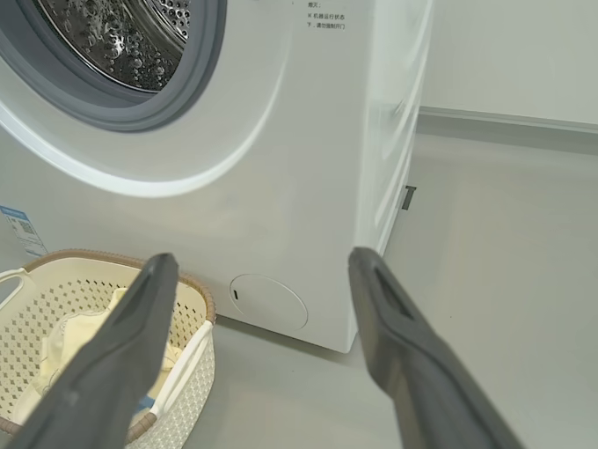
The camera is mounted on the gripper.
How far from the spot at (231,203) is the spot at (171,423) in cm? Use a full sentence.
Answer: The segment joining the spot at (171,423) and the spot at (231,203) has a length of 22.0 cm.
How far from the spot at (517,103) is the spot at (350,408) in cm? Use a full sentence.
Answer: The segment joining the spot at (350,408) and the spot at (517,103) has a length of 71.8 cm.
How far from the spot at (46,285) is the spot at (548,20) in cm? Use a full sentence.
Answer: The segment joining the spot at (548,20) and the spot at (46,285) has a length of 94.4 cm.
